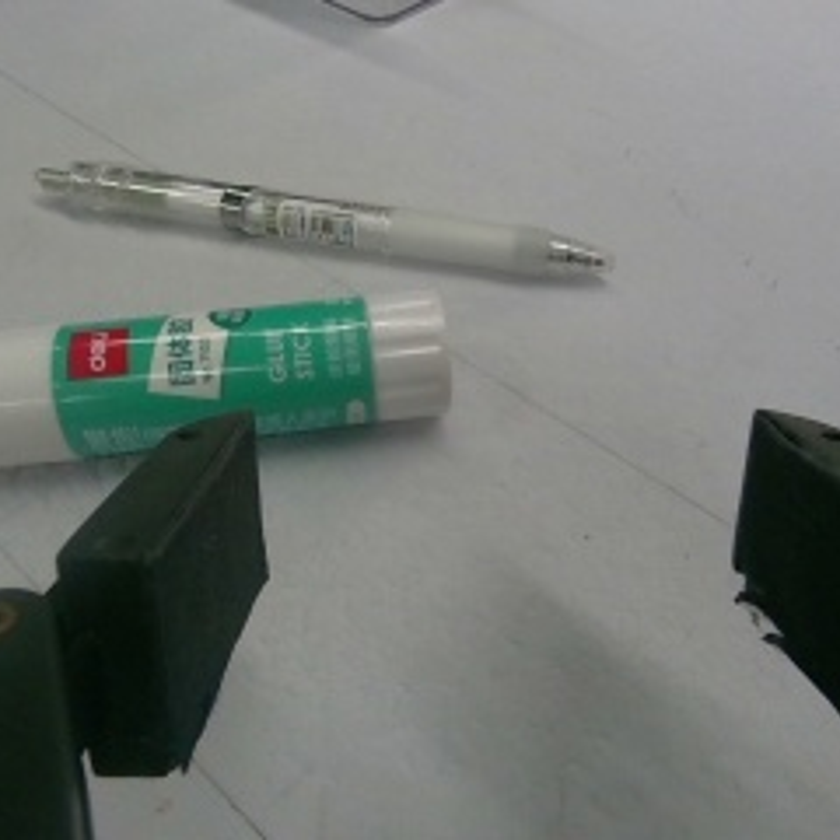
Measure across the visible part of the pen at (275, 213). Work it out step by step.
True size ≈ 14.9 cm
Edge pixels: (39, 179), (610, 263)
Size in the image = sqrt((610 - 39)^2 + (263 - 179)^2) = 577 px
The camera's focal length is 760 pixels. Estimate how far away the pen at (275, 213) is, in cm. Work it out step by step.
Distance from the camera = focal length * true size / size in the image = 760 * 14.9 / 577 = 19.6 cm
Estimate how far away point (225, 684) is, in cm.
12.4
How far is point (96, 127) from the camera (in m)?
0.225
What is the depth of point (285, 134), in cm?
22.4
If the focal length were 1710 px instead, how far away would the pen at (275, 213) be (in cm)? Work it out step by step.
Distance from the camera = focal length * true size / size in the image = 1710 * 14.9 / 577 = 44.2 cm
